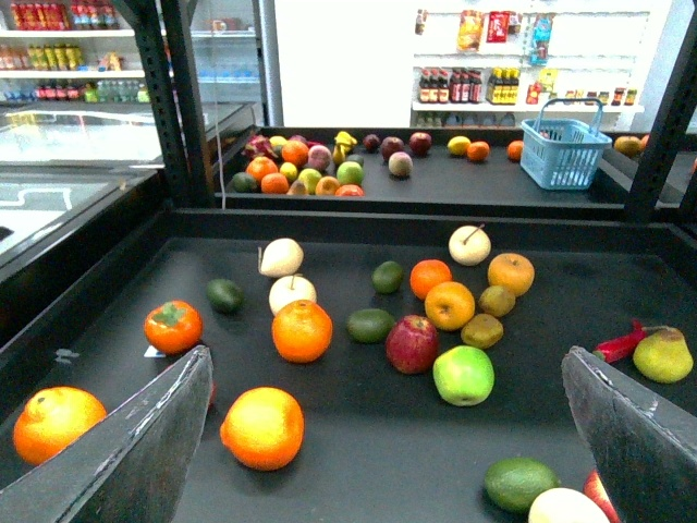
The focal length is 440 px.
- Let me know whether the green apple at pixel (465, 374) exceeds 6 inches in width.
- nope
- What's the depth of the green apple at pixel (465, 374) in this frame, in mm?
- 588 millimetres
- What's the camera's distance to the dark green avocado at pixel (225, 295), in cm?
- 78.0 centimetres
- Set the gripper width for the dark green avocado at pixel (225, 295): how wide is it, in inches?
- 2.6 inches
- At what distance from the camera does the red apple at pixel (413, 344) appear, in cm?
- 64.5 centimetres
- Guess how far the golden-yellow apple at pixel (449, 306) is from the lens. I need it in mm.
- 740 millimetres
